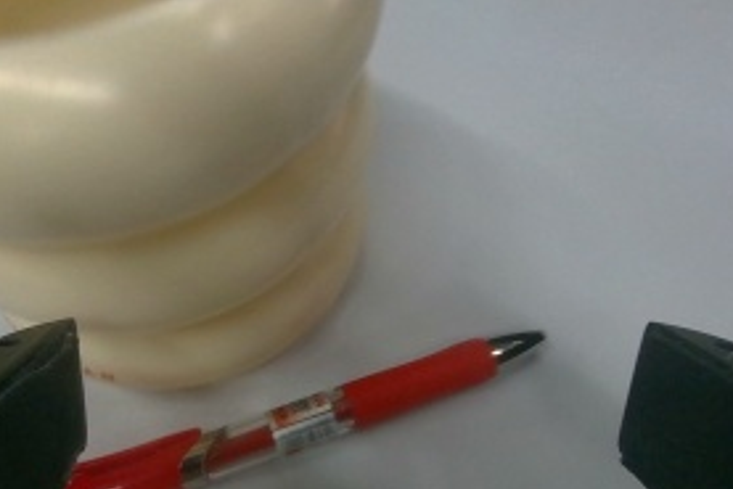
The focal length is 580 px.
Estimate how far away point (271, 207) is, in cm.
10.0
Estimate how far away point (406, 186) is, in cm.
17.8
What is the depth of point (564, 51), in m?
0.201
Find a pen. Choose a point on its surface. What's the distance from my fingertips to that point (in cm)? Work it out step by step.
Where the fingertips would meet: pixel (338, 347), depth ≈ 11.2 cm
Pen: pixel (138, 477), depth ≈ 13.3 cm
Ahead = object depth − fingertip depth = 13.3 − 11.2 = 2.1 cm
Right of the fingertips ≈ -4.4 cm
Down from the fingertips ≈ 3.1 cm
Distance = √(ahead² + right² + down²) = √(2.1² + (-4.4)² + 3.1²) = 5.8 cm
